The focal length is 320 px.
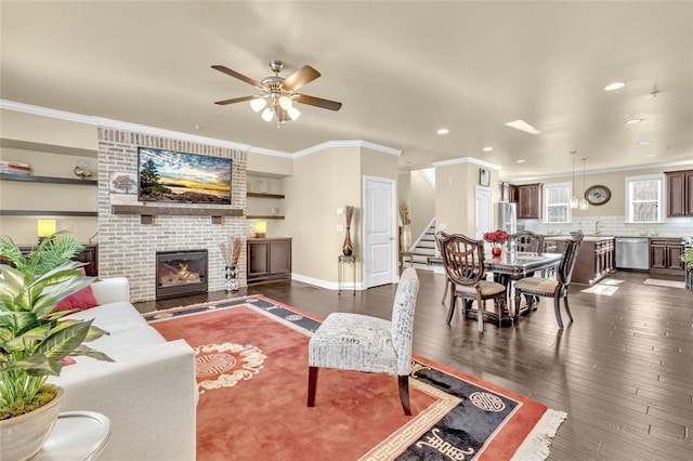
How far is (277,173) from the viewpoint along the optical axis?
680 cm

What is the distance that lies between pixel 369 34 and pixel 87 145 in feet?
14.6

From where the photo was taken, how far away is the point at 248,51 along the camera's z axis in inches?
113

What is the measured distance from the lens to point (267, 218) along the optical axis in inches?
281

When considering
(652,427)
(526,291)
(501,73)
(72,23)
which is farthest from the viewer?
(526,291)

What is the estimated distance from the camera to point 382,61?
120 inches

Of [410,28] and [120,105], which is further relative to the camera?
[120,105]

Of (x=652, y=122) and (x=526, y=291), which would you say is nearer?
(x=526, y=291)

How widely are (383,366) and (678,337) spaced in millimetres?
3581

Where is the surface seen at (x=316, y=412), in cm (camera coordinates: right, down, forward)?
(-19, 116, 207)

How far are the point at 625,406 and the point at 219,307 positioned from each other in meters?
4.40

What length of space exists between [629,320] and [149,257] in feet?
22.4

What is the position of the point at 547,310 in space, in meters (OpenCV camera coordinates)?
(2.81, 1.11, 4.54)

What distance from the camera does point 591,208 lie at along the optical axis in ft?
30.3

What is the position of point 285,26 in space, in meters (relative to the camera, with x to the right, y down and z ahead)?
(-0.48, -1.59, 2.52)

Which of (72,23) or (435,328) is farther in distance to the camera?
(435,328)

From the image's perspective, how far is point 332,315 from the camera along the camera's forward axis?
2.54 meters

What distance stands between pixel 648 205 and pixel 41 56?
11949 millimetres

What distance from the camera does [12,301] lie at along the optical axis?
87 centimetres

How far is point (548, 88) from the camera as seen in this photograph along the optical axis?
3.62m

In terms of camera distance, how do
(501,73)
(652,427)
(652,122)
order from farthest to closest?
(652,122) > (501,73) > (652,427)

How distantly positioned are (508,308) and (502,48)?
124 inches

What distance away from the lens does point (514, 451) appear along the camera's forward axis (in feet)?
5.66
